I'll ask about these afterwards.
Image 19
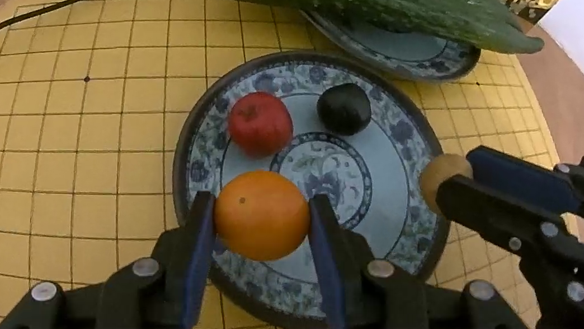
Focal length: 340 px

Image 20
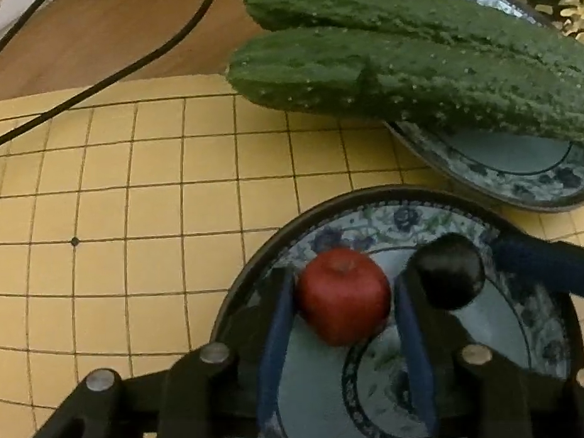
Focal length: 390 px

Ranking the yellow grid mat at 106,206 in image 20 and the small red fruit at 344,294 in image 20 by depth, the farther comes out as the yellow grid mat.
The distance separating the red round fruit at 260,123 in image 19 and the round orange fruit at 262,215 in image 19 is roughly 5 cm.
